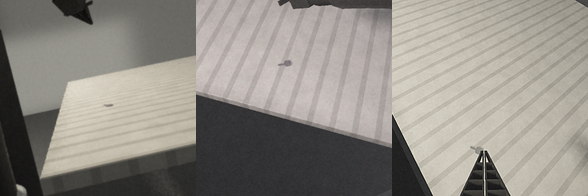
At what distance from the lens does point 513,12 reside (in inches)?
25.84

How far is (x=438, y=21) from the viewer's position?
0.554 m

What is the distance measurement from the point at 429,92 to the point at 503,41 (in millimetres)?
407

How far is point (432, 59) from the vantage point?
0.458m

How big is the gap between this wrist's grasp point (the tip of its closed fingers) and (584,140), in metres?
0.436

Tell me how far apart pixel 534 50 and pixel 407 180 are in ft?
3.860

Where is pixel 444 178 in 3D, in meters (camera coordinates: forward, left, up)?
(0.306, 0.127, -0.221)

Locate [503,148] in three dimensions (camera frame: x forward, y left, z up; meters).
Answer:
(0.359, -0.040, -0.158)

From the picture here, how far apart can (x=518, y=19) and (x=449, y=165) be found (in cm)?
74.8

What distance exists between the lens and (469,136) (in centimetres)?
35.9

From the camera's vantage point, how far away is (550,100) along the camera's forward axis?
45.2cm

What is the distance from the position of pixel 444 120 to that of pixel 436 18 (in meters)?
0.530

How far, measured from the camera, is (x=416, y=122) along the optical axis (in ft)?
1.156

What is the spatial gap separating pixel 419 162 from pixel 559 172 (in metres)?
0.408

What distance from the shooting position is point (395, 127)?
103.5 cm

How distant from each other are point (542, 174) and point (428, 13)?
843mm

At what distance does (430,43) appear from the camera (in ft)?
1.614

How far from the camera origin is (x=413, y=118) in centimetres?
35.7

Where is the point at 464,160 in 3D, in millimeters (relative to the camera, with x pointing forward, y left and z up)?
(331, 77, -182)
